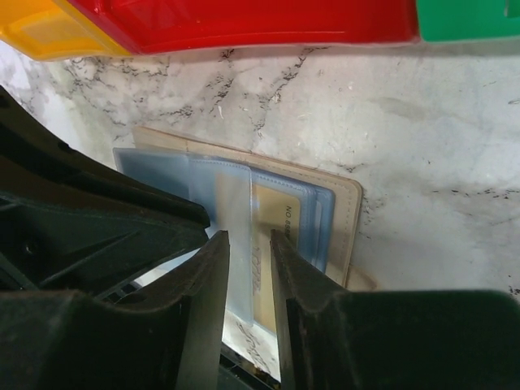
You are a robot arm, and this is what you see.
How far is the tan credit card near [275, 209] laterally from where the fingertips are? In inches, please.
That's 0.5 in to the right.
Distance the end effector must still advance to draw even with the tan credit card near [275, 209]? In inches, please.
Approx. 0.6 in.
